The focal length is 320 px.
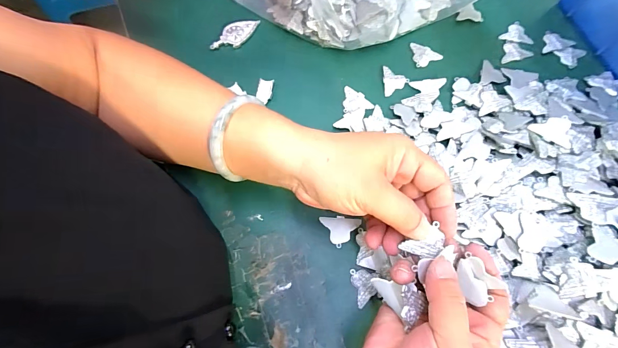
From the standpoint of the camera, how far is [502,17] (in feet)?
1.213

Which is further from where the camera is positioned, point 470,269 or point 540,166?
point 540,166

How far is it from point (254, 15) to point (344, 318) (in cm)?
32.8

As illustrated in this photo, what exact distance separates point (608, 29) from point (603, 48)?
1.9cm

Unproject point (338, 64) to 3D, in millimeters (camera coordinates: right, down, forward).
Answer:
(32, -119, 352)

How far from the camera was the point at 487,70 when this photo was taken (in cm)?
34.7

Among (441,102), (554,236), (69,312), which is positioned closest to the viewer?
(69,312)

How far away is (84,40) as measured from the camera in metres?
0.246

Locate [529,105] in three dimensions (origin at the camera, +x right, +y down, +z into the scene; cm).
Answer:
(21.6, -6.7, 31.6)

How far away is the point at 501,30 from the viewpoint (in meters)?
0.364

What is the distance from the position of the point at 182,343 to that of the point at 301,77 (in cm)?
27.1

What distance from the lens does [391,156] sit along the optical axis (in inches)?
8.46

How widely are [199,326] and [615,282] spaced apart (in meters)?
0.282

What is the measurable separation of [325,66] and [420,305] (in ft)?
0.827

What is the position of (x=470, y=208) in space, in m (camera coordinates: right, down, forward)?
(0.137, 0.029, 0.275)

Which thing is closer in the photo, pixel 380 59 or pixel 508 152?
pixel 508 152

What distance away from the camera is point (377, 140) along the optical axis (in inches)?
8.64

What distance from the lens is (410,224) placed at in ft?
0.691

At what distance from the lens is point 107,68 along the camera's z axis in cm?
24.8

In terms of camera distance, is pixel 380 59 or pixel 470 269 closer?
pixel 470 269

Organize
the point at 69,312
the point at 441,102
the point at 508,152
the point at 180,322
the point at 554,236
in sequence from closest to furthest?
the point at 69,312 < the point at 180,322 < the point at 554,236 < the point at 508,152 < the point at 441,102

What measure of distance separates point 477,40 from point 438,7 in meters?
0.058

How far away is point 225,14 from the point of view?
36.7 centimetres
